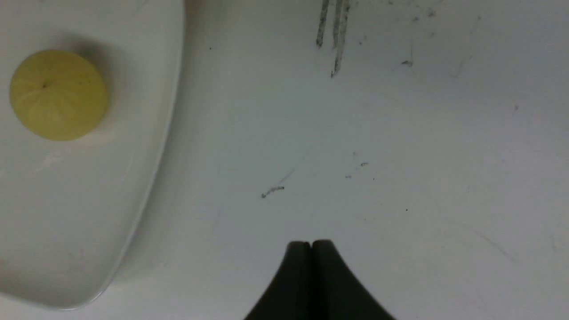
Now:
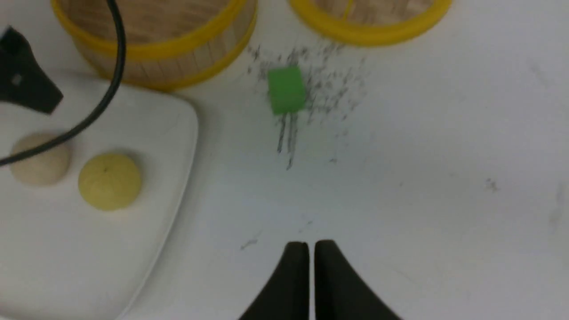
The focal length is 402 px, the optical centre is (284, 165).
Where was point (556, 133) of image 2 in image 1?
out of view
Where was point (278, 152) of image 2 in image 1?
[318, 46]
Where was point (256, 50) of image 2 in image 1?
out of view
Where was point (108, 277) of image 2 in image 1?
[82, 229]
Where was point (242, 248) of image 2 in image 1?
[261, 198]
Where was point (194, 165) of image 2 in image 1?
[186, 66]
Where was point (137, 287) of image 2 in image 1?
[121, 245]
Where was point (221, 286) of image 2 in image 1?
[233, 249]
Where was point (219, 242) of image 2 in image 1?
[229, 188]
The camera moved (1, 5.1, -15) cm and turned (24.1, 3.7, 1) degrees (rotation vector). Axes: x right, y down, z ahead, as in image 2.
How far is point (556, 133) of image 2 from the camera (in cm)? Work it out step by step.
In image 1: out of view, so can't triangulate
Depth ≈ 41.8 cm
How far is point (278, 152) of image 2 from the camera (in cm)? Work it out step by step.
In image 1: (318, 46)
Lens distortion: small
Corrected for the turn = (318, 46) rotated by (-24.1, -3.7, -1) degrees = (290, 219)
Shift in y = 219 - 152 = 67 px
Pixels from centre = 219 - 165 = 54 px
Depth = (focal length * move down - pixels from centre * move ahead) / shift = (402 * 5.1 - 54 * (-15)) / 67 = (2050.2 - (-810)) / 67 = 2860.2 / 67 = 42.7 cm
